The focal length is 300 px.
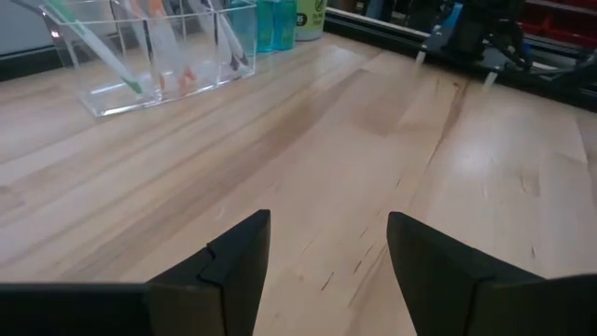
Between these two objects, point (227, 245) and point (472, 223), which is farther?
point (472, 223)

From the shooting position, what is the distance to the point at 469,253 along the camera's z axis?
0.072m

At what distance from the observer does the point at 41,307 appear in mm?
36

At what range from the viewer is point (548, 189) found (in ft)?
0.870

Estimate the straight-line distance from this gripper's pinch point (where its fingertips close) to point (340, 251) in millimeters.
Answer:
88

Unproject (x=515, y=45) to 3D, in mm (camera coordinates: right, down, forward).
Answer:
(326, -191, 454)

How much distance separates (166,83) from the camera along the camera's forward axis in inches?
11.99

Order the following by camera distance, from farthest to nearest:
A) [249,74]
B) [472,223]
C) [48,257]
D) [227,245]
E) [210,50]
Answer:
1. [249,74]
2. [210,50]
3. [472,223]
4. [48,257]
5. [227,245]

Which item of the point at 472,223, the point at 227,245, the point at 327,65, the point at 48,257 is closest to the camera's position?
the point at 227,245

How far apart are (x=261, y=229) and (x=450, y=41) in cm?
49.7

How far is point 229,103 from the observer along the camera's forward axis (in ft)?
1.038

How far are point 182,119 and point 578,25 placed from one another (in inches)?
161.28

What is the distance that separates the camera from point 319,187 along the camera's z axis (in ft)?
0.765

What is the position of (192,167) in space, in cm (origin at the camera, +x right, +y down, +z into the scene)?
(-8.4, -0.2, 23.4)

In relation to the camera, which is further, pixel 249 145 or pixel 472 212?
pixel 249 145

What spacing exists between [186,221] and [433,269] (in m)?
0.160

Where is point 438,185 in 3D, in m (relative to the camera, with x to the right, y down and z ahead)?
(0.115, 0.012, 0.252)

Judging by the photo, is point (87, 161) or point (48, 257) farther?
point (87, 161)

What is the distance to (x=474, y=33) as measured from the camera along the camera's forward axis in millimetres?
438

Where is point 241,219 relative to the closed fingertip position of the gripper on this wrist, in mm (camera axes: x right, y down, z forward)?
(-50, 14, 91)

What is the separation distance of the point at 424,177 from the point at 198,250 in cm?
18.9

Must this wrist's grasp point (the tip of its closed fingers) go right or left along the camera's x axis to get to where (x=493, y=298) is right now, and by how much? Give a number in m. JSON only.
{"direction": "right", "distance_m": 0.026}

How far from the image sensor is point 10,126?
24.7cm

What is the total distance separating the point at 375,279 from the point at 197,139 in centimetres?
18.3

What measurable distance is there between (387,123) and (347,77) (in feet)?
0.381

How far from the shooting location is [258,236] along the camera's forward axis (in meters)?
0.086

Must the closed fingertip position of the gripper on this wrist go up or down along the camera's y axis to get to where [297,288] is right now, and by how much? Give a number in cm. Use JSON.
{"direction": "down", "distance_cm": 4.7}
